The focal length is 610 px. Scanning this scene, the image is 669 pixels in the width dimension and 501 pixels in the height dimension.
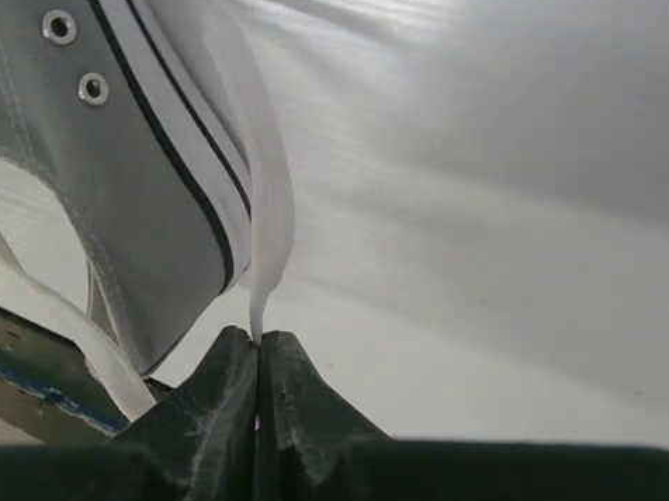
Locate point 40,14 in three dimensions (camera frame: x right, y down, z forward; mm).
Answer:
(-76, -61, 149)

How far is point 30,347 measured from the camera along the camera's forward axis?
0.35m

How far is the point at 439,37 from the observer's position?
16.4 centimetres

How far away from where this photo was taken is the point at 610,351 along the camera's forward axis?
0.20 meters

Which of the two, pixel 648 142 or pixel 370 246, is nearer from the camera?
pixel 648 142

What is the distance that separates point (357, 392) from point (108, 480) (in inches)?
9.38

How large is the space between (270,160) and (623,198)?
106 mm

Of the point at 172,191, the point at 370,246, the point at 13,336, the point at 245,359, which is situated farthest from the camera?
the point at 13,336

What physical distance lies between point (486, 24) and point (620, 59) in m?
0.03

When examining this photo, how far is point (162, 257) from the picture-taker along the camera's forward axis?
19.0 cm

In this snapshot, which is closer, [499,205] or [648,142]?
[648,142]

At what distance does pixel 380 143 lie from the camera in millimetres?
189

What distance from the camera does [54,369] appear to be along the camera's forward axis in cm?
35.3

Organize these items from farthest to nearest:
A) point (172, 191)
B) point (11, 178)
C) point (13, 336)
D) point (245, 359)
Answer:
point (13, 336) → point (11, 178) → point (172, 191) → point (245, 359)

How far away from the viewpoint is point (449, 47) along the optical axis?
0.17m

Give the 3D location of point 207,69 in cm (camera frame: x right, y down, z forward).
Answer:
(-4.1, -5.8, 19.2)

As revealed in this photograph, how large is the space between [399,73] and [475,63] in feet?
0.07

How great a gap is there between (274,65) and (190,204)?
0.166 feet

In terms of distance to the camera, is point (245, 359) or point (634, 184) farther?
point (634, 184)

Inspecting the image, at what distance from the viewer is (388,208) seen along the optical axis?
0.661 ft

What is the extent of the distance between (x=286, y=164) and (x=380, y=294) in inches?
2.32

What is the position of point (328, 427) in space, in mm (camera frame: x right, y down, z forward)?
(-1, 24, 83)

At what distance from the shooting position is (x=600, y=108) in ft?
0.53
